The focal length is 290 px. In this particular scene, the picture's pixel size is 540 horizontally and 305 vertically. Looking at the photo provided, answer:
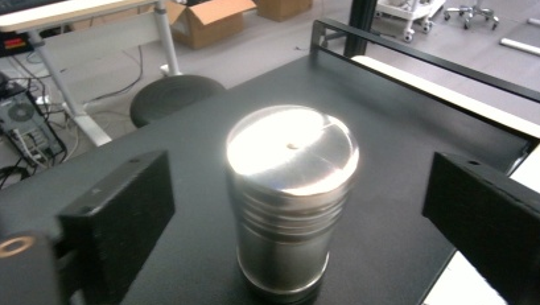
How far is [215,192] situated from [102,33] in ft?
5.04

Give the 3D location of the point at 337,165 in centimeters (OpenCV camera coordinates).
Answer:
(1.8, 0.4, 7.7)

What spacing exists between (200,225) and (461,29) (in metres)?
3.20

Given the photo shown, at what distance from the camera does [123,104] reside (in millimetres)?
1647

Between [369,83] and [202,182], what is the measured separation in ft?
0.57

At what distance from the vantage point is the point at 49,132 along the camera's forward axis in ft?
4.10

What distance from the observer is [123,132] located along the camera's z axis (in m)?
1.48

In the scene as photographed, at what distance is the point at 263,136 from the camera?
84 millimetres

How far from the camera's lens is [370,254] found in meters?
0.14

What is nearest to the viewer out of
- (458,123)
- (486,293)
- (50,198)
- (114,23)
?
(50,198)

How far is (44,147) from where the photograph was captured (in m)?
1.24

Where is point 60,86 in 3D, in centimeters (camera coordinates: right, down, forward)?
(-98.3, -30.9, 133.2)

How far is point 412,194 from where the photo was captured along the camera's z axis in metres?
0.17

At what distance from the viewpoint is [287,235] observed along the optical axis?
0.08 m

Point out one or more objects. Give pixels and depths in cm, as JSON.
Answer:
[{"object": "steel canister", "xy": [289, 198], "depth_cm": 7.1}]

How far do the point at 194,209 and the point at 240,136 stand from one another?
9.0 cm

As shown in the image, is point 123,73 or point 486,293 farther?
point 123,73

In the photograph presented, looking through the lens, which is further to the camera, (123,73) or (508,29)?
(508,29)
